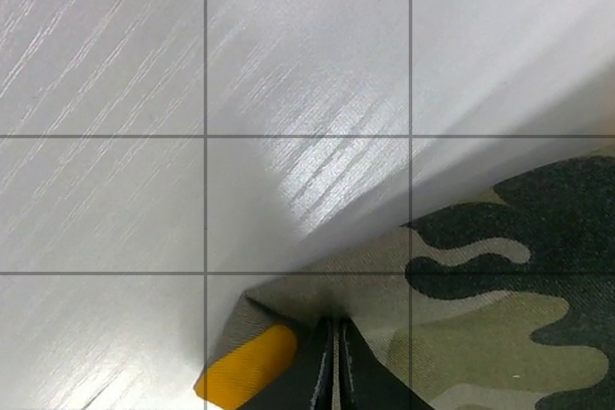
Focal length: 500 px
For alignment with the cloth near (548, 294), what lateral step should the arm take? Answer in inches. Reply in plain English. Probably 2.3 in right.
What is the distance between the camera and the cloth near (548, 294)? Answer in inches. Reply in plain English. Around 5.3 in.
